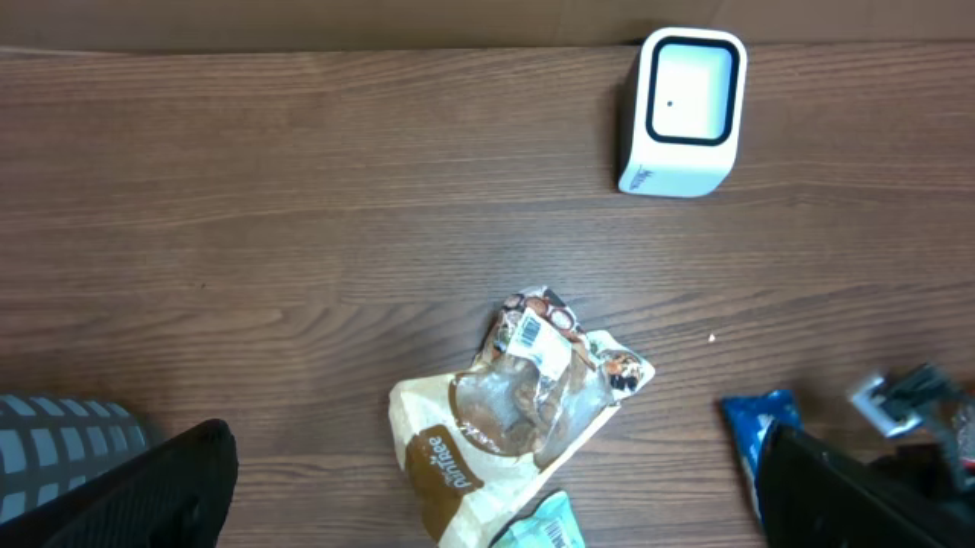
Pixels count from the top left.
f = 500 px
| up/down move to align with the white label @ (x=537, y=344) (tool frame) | 15.6 centimetres down |
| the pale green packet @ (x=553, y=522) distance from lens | 38.9 centimetres |
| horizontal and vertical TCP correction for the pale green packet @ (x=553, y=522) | 5.0 centimetres to the right / 27.4 centimetres down |
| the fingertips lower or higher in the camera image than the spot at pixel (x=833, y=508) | higher |
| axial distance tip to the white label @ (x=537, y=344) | 26.8 centimetres |
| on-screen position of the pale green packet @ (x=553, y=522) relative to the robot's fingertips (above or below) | below |
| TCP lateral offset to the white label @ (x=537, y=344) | 3.8 centimetres to the right |
